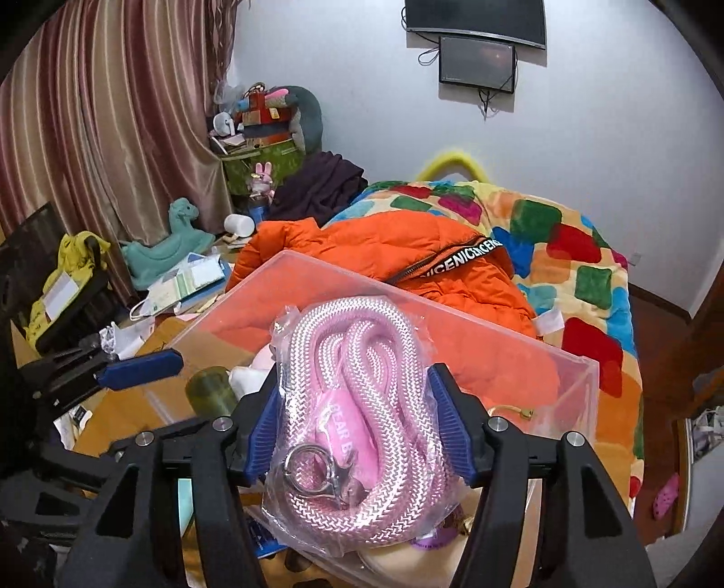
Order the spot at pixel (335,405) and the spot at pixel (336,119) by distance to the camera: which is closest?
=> The spot at pixel (335,405).
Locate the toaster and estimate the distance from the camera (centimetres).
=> No toaster in this image.
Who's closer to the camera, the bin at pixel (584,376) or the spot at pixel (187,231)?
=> The bin at pixel (584,376).
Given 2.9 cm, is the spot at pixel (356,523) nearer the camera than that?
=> No.
